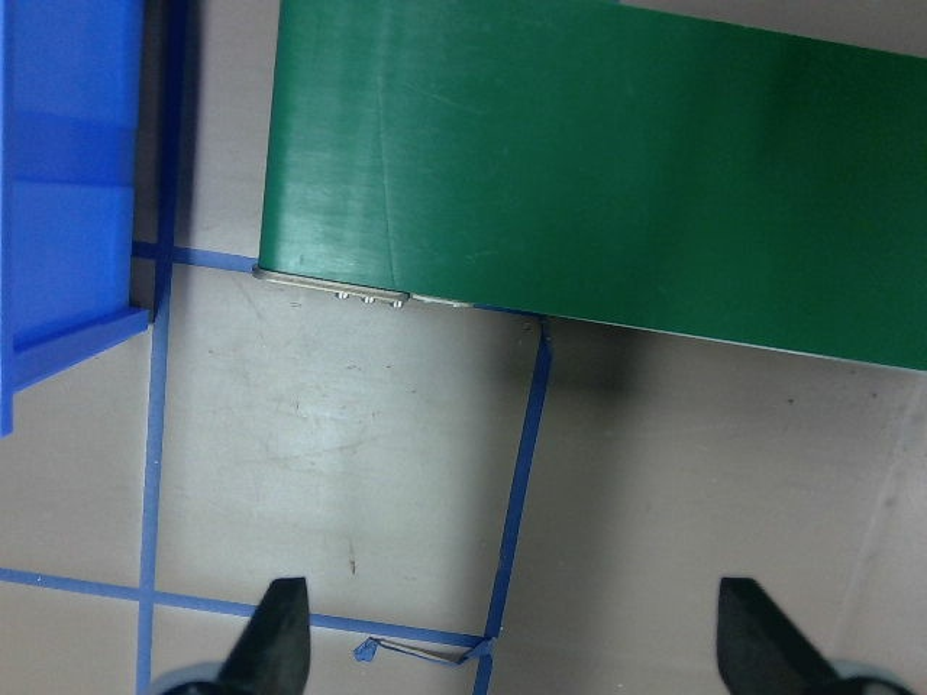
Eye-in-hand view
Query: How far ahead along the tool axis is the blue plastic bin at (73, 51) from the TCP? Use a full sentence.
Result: Along the gripper's pointing direction, the blue plastic bin at (73, 51) lies ahead of the fingertips by 171 mm.
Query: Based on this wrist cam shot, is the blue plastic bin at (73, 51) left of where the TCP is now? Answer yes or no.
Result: Yes
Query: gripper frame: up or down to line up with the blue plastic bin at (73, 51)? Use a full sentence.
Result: In the end effector's frame, the vertical direction toward the blue plastic bin at (73, 51) is up.
